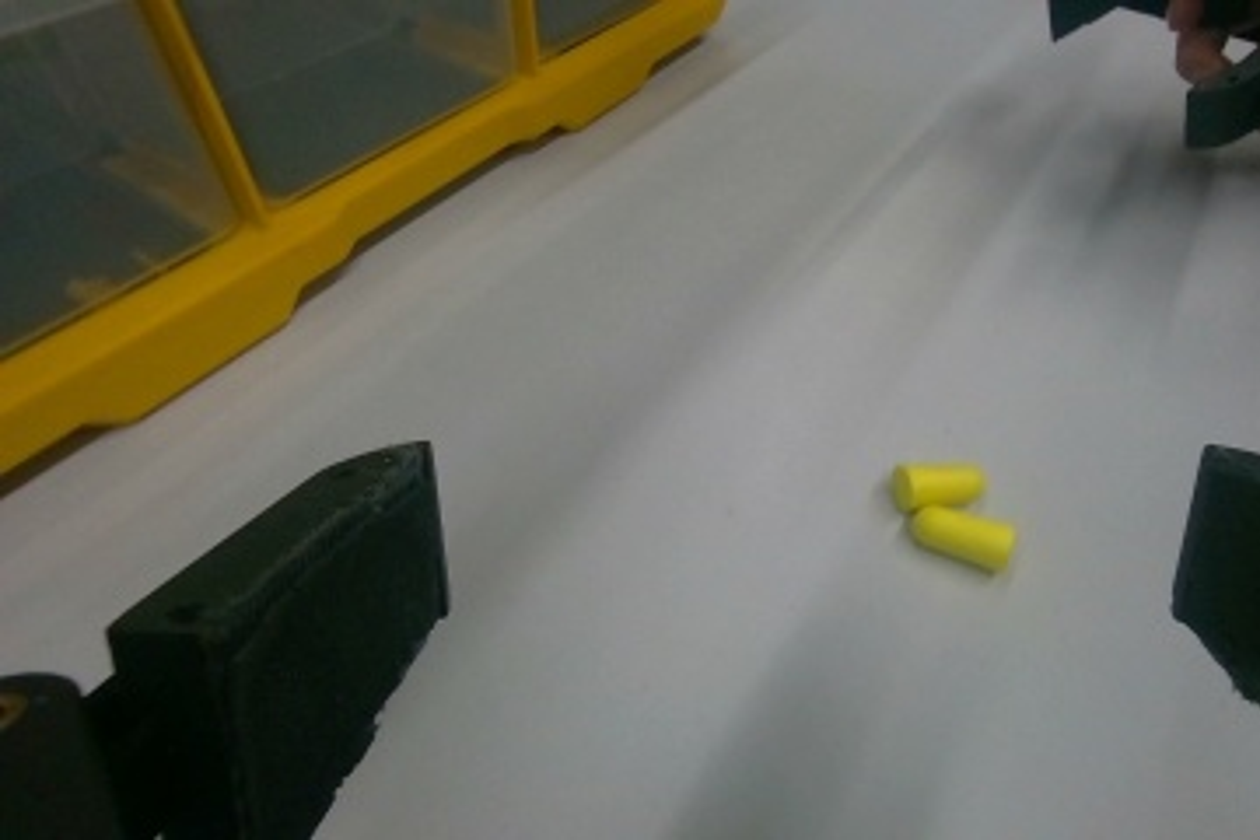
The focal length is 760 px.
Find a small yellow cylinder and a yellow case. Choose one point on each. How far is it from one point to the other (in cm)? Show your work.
Small yellow cylinder: pixel (971, 537), depth ≈ 19.1 cm
Yellow case: pixel (96, 376), depth ≈ 18.7 cm
Gap in the image plane ≈ 22.2 cm
Depth gap = 19.1 - 18.7 = 0.4 cm
Distance = √(gap in the image plane² + depth gap²) = √(22.2² + 0.4²) = 22.2 cm
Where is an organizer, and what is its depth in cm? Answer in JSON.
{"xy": [229, 131], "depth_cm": 19.8}
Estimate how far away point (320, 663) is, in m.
0.065
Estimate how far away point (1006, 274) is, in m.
0.281
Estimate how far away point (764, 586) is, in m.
0.189
